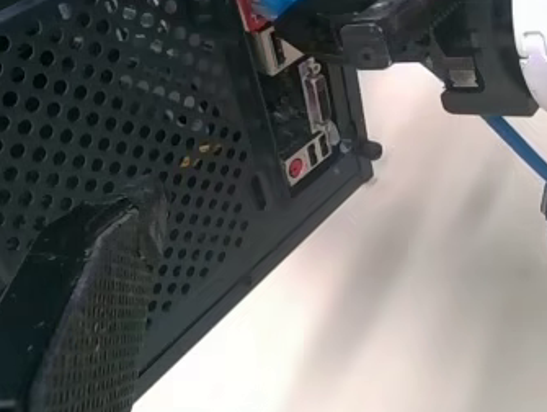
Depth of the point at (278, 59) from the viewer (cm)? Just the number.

26.9

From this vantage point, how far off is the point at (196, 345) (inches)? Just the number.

11.3

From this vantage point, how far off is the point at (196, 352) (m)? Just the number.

0.286

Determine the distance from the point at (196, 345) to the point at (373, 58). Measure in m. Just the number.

0.174

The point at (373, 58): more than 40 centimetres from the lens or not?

no

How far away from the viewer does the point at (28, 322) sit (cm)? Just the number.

6.7

